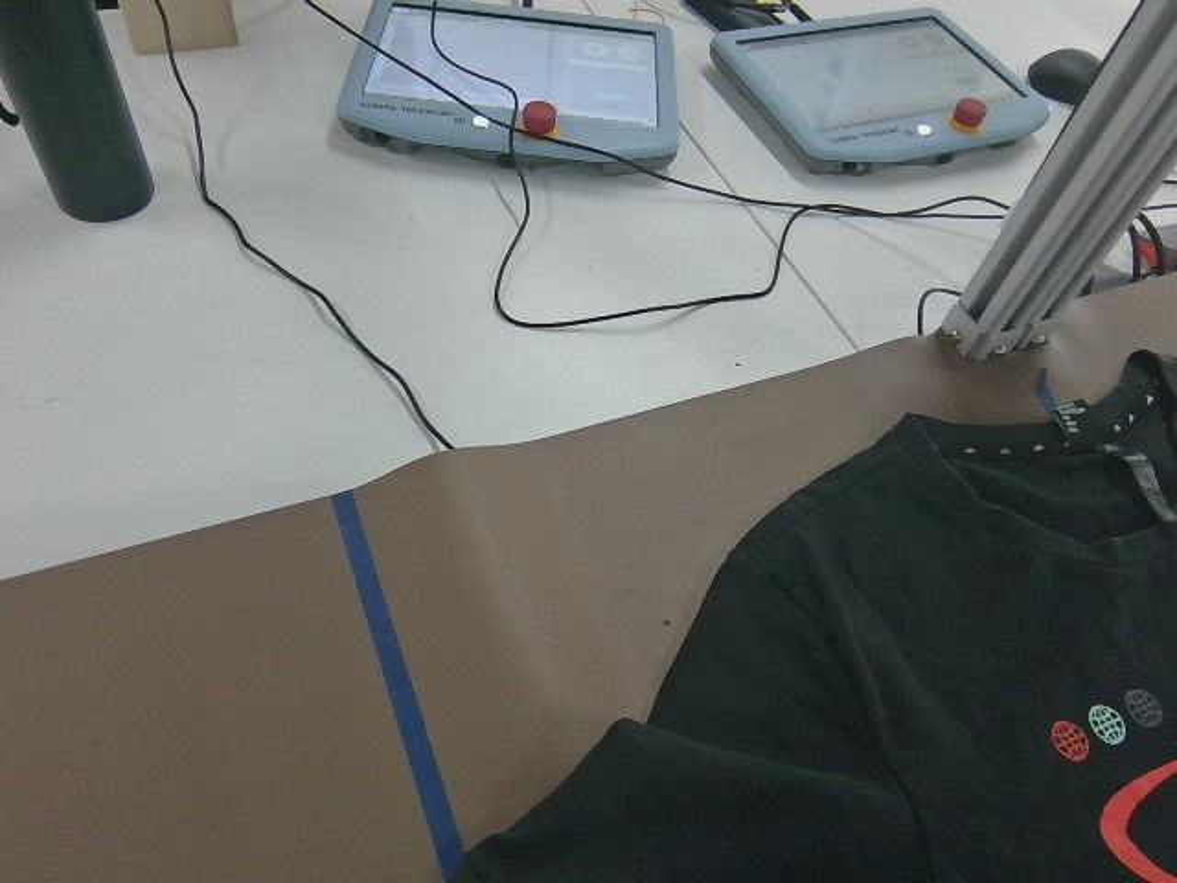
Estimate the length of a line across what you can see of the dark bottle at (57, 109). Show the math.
True span ≈ 7.0 cm
Endpoints: (21, 122), (120, 89)
Span in the image = √((120 − 21)² + (122 − 89)²) = 104 px
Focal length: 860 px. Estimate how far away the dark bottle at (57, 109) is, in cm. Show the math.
Distance from the camera = focal length × true span / span in the image = 860 × 7.0 / 104 = 57.9 cm
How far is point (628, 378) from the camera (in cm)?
62.3
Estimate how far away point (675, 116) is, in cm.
77.6
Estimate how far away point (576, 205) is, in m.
0.735
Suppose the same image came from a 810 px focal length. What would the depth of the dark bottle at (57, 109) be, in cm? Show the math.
Distance from the camera = focal length × true span / span in the image = 810 × 7.0 / 104 = 54.5 cm
